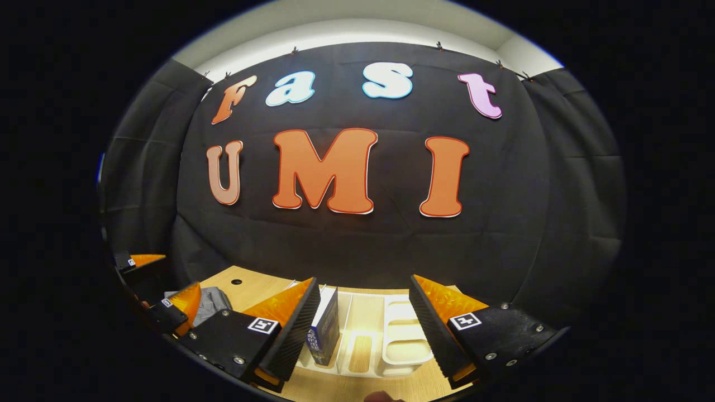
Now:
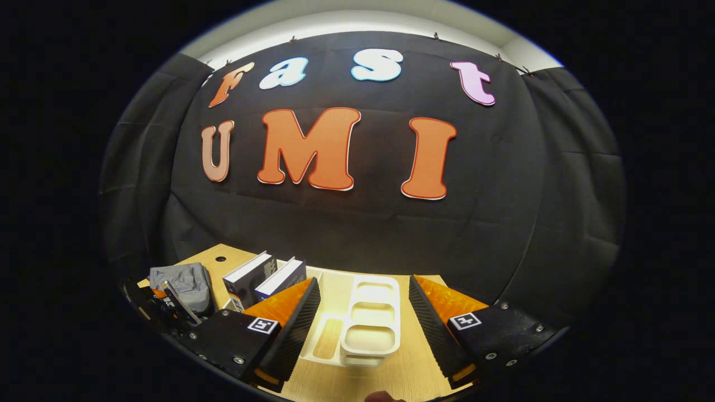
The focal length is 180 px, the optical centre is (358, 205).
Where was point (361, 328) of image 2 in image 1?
[398, 342]
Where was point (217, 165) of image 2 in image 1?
[226, 188]
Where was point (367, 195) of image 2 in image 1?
[387, 217]
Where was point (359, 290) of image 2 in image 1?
[390, 308]
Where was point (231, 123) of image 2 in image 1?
[239, 143]
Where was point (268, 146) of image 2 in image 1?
[283, 170]
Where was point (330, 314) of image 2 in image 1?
[359, 331]
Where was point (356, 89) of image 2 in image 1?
[369, 107]
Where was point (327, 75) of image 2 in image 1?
[338, 92]
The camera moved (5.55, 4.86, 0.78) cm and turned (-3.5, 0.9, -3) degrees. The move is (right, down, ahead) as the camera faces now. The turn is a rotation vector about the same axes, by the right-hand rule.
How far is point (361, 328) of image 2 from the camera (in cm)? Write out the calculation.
Same point in image 1: (398, 342)
Lens distortion: too large to triangulate
Estimated depth ≈ 25.2 cm
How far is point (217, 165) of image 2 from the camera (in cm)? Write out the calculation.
Same point in image 1: (226, 188)
Lens distortion: too large to triangulate
Estimated depth ≈ 60.4 cm
